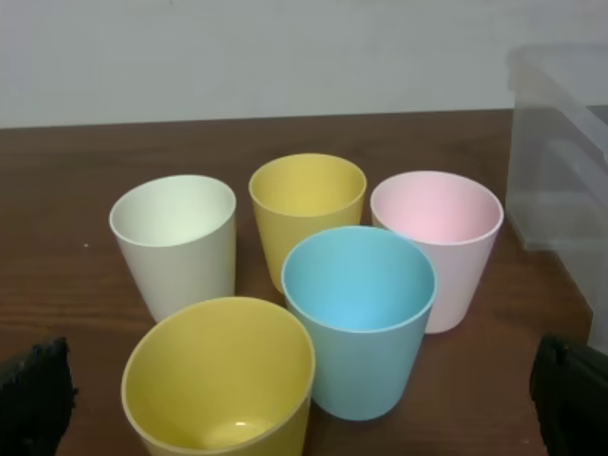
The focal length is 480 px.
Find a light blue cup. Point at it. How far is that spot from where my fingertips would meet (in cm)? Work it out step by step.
Where the fingertips would meet: at (286, 360), depth ≈ 9.5 cm
Light blue cup: at (359, 315), depth ≈ 28.9 cm
Forward = object depth - fingertip depth = 28.9 - 9.5 = 19.4 cm
Right of the fingertips ≈ 4.2 cm
Down from the fingertips ≈ 4.2 cm
Total distance = √(forward² + right² + down²) = √(19.4² + 4.2² + 4.2²) = 20.3 cm
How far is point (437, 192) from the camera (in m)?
0.311
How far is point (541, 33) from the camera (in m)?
0.542
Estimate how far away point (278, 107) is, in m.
0.590
